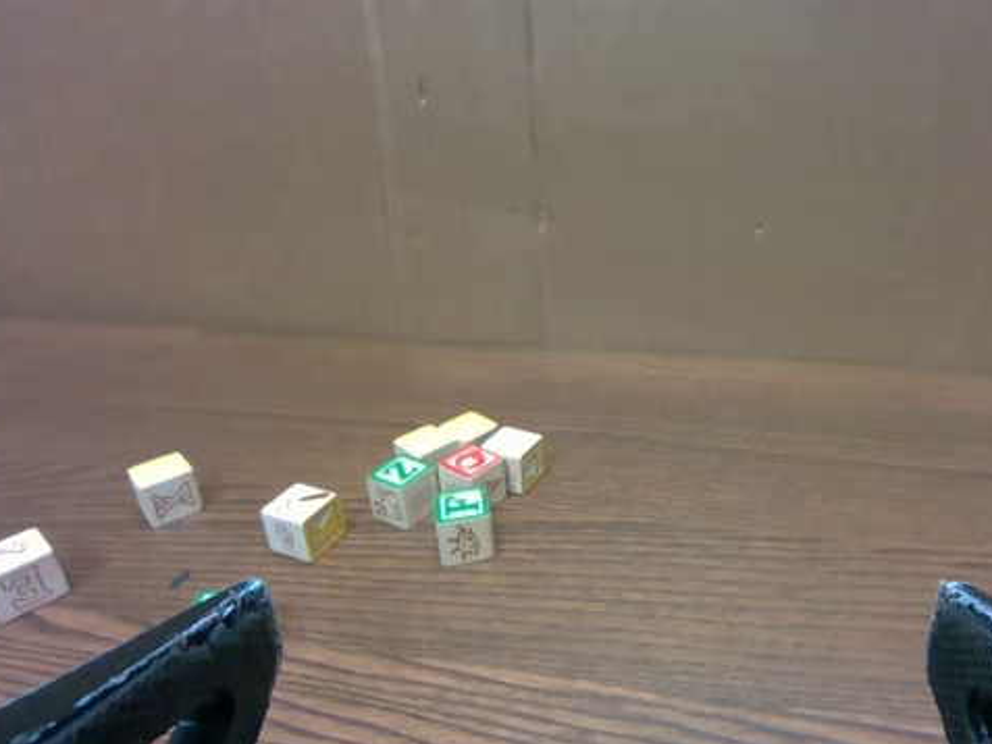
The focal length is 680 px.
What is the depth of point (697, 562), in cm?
37.9
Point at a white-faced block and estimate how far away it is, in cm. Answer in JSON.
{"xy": [15, 568], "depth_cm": 34.1}
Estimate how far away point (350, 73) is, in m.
0.576
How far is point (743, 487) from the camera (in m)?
0.442
